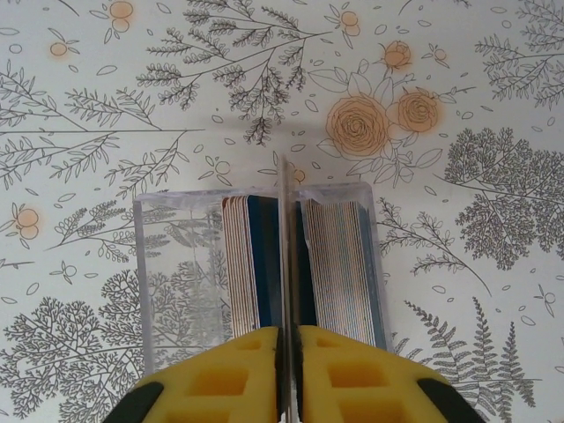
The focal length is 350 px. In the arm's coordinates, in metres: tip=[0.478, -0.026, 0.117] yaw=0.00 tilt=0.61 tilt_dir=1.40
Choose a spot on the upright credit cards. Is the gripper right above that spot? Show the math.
Upright credit cards: pixel (339, 273)
Where the gripper would land: (277, 323)
Offset right in the picture: about 0.027 m
Offset up in the picture: about 0.018 m
Picture right, in the arm's axes = (cos(yaw), sin(yaw)) = (cos(0.00), sin(0.00)) = (1.000, 0.000)
Picture up, in the arm's axes = (-sin(yaw), cos(yaw)) = (0.000, 1.000)
Move = offset right * picture right + offset up * picture up = 0.027 * (1.000, 0.000) + 0.018 * (0.000, 1.000) = (0.027, 0.018) m
Target = tip + move = (0.478, -0.026) + (0.027, 0.018) = (0.505, -0.008) m
Distance to move = sqrt(0.027^2 + 0.018^2) = 0.032 m
Lined up (within 0.02 m)? 0.032 >= 0.02, so no
